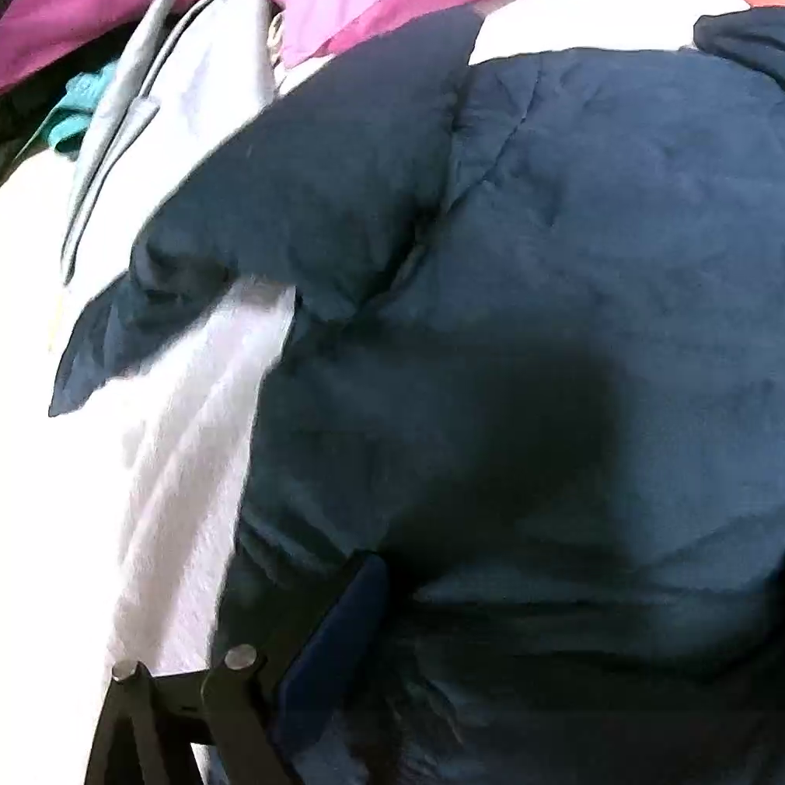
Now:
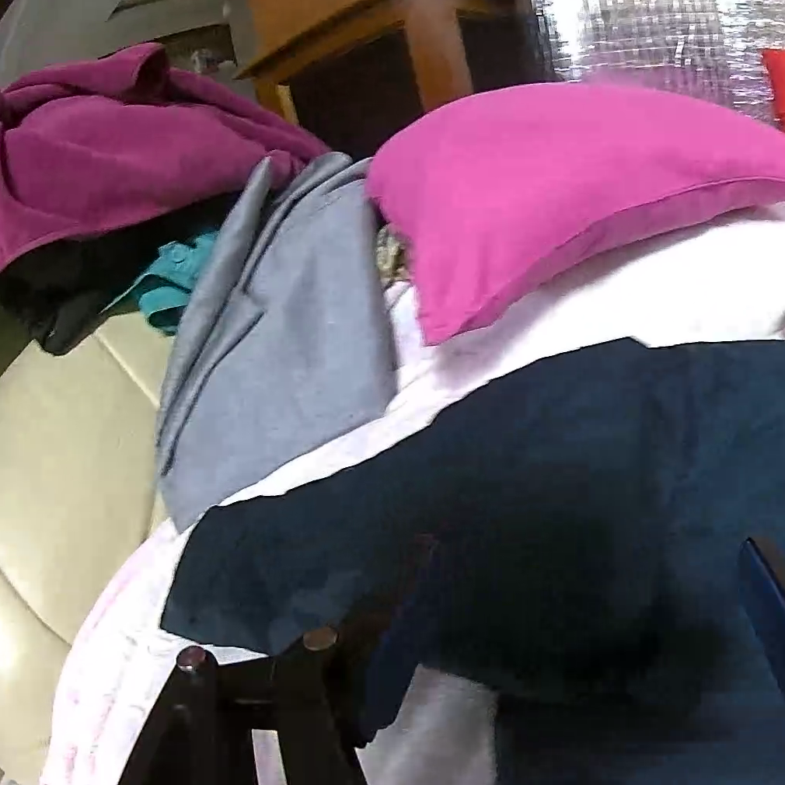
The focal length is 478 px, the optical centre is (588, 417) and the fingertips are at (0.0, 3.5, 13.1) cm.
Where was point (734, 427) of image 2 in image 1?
[583, 94]
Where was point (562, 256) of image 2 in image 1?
out of view
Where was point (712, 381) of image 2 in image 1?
[567, 66]
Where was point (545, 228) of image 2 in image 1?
out of view
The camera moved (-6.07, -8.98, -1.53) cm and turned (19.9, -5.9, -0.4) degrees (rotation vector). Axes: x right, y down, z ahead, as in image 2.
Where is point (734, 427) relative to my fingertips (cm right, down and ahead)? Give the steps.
In image 1: (583, 94)
Lens distortion: too large to triangulate
Estimated depth ≈ 26.0 cm
Right of the camera ≈ 8.2 cm
Down from the camera ≈ 0.5 cm
From the fingertips = (right, down, depth) - fingertips = (8.2, 0.5, 26.0) - (0.0, 3.5, 13.1) = (8.2, -3.0, 12.9) cm
Would closing now pinch that exact spot? no
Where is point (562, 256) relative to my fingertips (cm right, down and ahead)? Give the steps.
In image 1: out of view, so can't triangulate
Estimated depth ≈ 31.5 cm
Right of the camera ≈ -1.8 cm
Down from the camera ≈ -11.1 cm
From the fingertips = (right, down, depth) - fingertips = (-1.8, -11.1, 31.5) - (0.0, 3.5, 13.1) = (-1.8, -14.6, 18.4) cm
Would closing now pinch that exact spot? no
